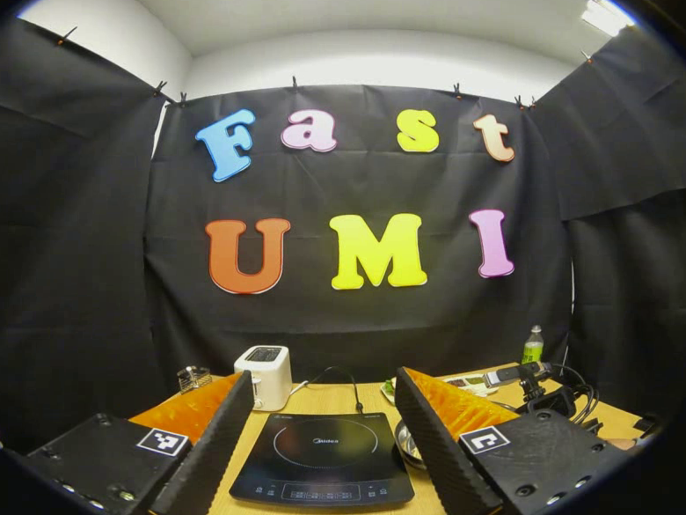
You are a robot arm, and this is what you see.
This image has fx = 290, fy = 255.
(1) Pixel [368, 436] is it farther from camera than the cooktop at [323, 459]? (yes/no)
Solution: yes
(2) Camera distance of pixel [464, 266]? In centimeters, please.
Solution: In camera coordinates, pixel [464, 266] has a depth of 96.1 centimeters.
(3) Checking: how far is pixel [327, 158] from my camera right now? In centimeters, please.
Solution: Measured from the camera, pixel [327, 158] is 102.9 centimeters away.
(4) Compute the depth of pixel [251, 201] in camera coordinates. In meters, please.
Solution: The camera sees pixel [251, 201] at a depth of 0.991 meters.
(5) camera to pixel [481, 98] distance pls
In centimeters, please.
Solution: Pixel [481, 98] appears at a camera distance of 109.4 centimeters.
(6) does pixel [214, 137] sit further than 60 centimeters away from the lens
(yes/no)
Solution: yes
